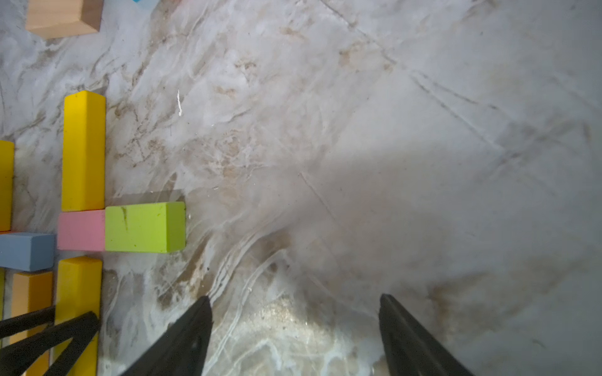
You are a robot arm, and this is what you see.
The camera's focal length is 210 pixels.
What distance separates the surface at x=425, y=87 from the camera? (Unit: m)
0.100
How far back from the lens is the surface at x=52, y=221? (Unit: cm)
20.0
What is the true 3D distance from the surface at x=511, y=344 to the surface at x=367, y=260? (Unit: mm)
61
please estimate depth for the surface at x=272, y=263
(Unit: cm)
12.3
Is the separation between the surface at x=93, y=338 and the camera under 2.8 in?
nope
